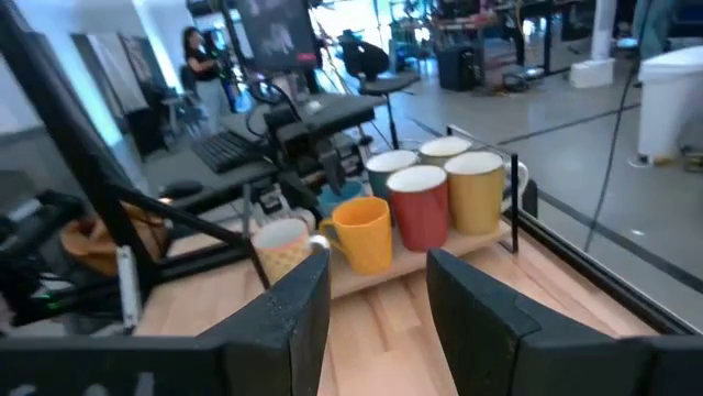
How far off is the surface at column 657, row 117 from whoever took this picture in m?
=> 2.28 m
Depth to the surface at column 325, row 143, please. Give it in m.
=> 0.58 m
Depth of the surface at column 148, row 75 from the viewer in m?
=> 4.72 m
